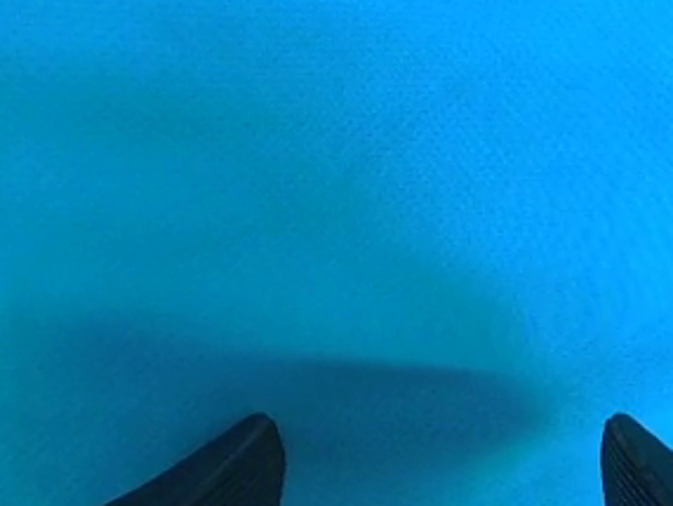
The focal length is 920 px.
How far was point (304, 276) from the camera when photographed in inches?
5.90

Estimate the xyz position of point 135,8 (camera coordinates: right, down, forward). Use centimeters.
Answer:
(-2.8, -3.5, 13.9)

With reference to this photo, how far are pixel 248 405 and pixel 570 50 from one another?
0.266 feet

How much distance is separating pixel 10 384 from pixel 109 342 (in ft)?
0.049

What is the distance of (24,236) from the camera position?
14.0 centimetres

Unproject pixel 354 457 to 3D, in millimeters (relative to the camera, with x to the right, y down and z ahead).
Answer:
(3, 35, 156)

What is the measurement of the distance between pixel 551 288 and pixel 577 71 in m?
0.038

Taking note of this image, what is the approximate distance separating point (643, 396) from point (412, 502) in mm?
49

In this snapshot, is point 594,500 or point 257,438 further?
point 594,500

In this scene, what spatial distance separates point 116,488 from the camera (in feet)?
0.485

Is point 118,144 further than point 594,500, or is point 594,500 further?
point 594,500

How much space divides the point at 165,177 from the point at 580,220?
0.231 feet

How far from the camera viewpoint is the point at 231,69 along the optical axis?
0.473ft

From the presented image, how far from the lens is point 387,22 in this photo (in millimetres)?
149

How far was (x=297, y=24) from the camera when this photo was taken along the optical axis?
0.479ft

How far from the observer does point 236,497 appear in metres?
0.124

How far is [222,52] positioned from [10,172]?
0.035 meters

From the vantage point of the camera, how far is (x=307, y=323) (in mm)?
151

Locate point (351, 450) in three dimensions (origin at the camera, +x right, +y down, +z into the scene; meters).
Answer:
(0.003, 0.034, 0.156)

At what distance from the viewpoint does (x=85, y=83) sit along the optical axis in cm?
13.9

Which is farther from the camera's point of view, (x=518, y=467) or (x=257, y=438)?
(x=518, y=467)
